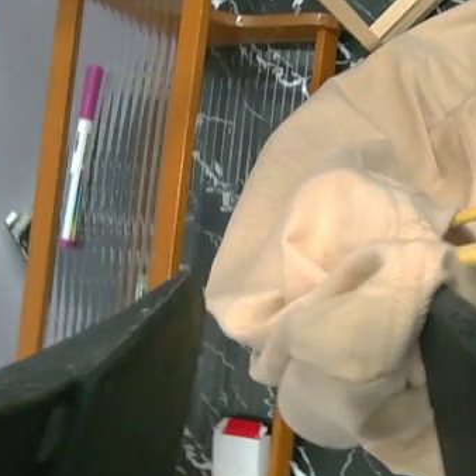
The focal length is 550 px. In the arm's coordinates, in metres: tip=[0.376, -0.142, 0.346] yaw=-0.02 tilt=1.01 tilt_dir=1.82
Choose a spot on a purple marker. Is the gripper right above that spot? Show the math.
Purple marker: at (93, 72)
Spot straight below the gripper: (469, 272)
Offset right in the picture ≈ -0.254 m
Offset up in the picture ≈ 0.150 m
Picture right, in the arm's axes = (cos(yaw), sin(yaw)) = (cos(-0.02), sin(-0.02)) = (1.000, -0.020)
Picture up, in the arm's axes = (-sin(yaw), cos(yaw)) = (0.020, 1.000)
Move = offset right × picture right + offset up × picture up = -0.254 × (1.000, -0.020) + 0.150 × (0.020, 1.000) = (-0.251, 0.155) m
Target = tip + move = (0.376, -0.142) + (-0.251, 0.155) = (0.125, 0.013) m
Distance to move = √((-0.251)² + 0.155²) = 0.295 m
Lined up (within 0.02 m)? 0.295 ≥ 0.02, so no
